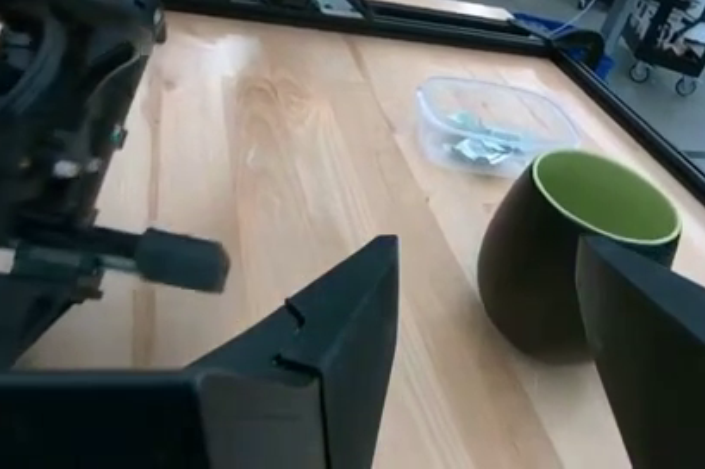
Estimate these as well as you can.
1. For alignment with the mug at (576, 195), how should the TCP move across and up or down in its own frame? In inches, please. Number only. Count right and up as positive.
(+3.0, -3.2)
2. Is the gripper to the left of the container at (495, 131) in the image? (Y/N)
Y.
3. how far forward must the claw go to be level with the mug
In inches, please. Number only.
8.3
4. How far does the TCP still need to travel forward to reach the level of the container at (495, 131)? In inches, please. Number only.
14.9
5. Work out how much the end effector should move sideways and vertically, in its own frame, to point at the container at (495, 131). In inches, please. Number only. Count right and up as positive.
(+1.8, -3.7)
